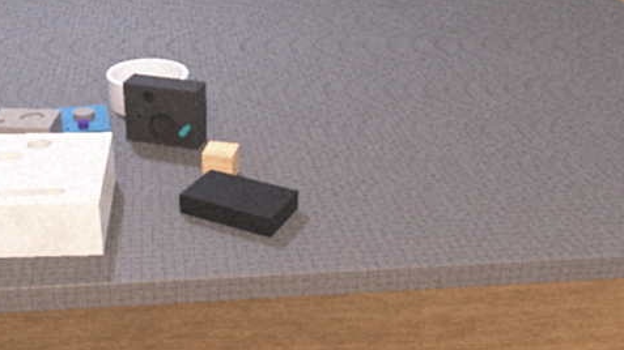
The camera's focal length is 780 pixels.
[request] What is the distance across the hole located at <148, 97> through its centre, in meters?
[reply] 0.016 meters
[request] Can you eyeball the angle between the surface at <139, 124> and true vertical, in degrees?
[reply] 1°
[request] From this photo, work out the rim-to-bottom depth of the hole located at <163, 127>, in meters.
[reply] 0.011 meters
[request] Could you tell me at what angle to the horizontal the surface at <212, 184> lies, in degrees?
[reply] 0°
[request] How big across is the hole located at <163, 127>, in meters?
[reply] 0.040 meters
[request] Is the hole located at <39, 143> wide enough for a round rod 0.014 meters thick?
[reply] yes
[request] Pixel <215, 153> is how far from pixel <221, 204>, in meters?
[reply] 0.102 meters
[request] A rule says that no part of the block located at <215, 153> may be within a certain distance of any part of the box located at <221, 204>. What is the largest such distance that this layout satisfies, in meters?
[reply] 0.012 meters
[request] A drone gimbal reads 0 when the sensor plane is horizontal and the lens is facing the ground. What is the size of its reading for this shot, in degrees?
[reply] 63°
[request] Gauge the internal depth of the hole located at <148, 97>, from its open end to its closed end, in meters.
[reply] 0.010 meters
